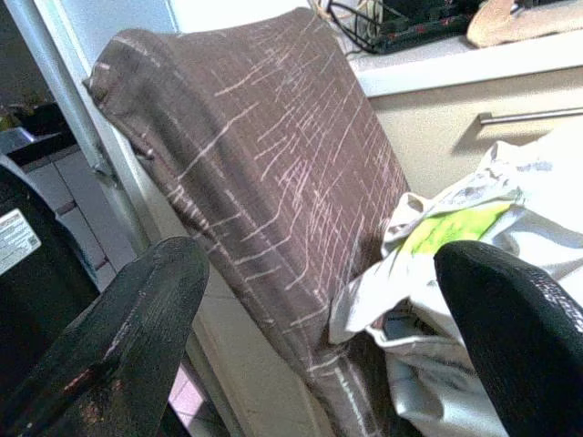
Input: the depth at the spot at pixel (563,206)?
Output: 21.7 centimetres
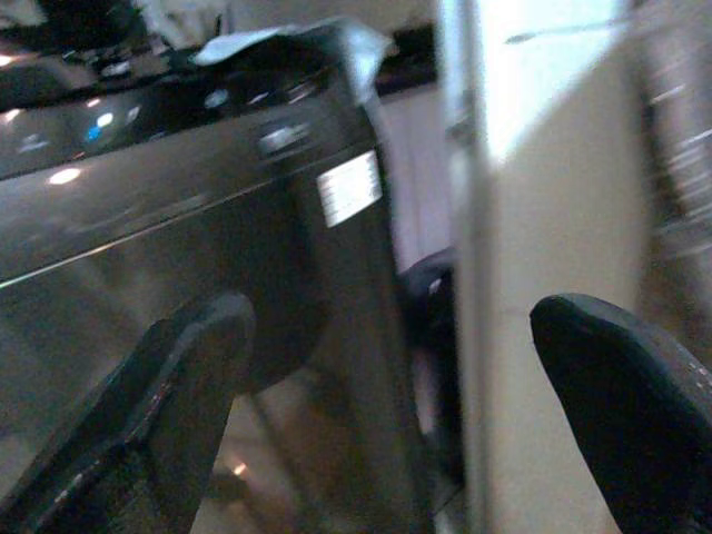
Input: the depth at the spot at pixel (12,307)?
Output: 24.7 centimetres
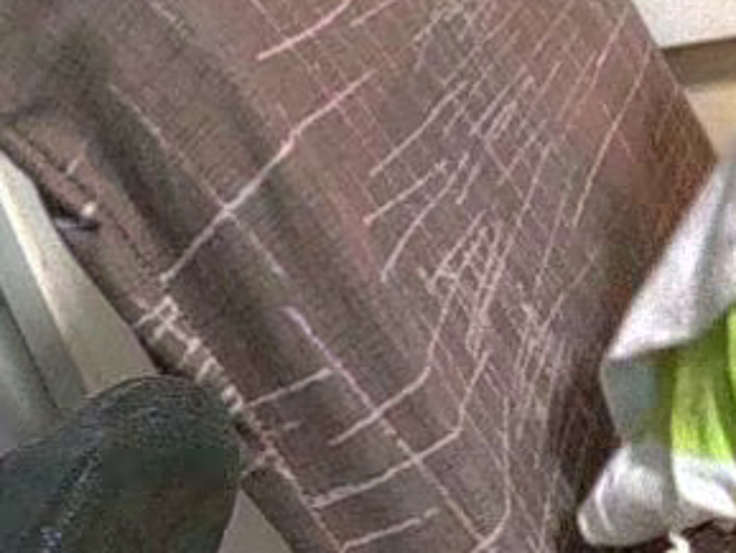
Input: the depth at the spot at pixel (49,526)?
Output: 7.0 centimetres
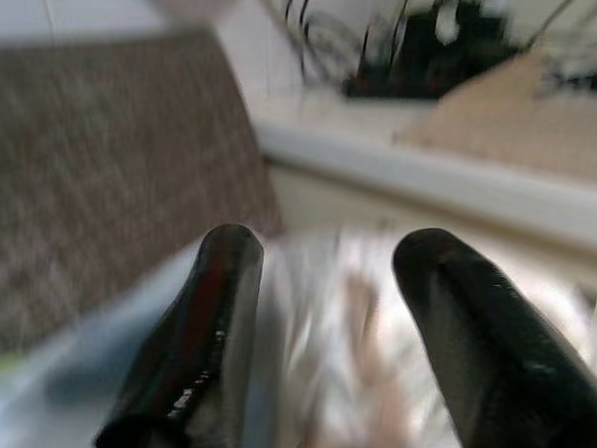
Input: the depth at the spot at pixel (35,343)?
Output: 29.7 centimetres
